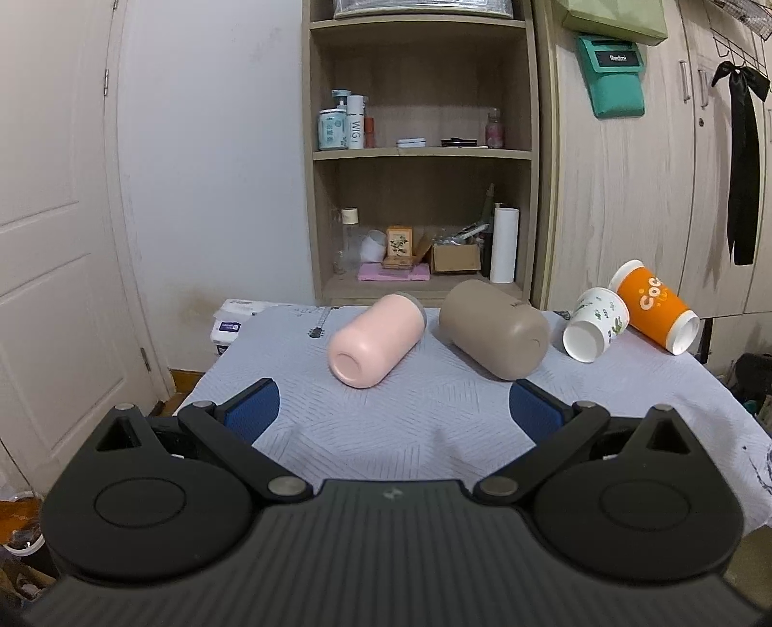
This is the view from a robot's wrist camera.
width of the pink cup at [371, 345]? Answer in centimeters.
Around 5.7cm across.
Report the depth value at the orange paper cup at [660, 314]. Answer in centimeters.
It's about 36.2cm away.
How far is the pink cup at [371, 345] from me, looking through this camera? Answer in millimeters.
317mm from the camera.
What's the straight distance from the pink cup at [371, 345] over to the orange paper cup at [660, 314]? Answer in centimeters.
They're about 36.2cm apart.
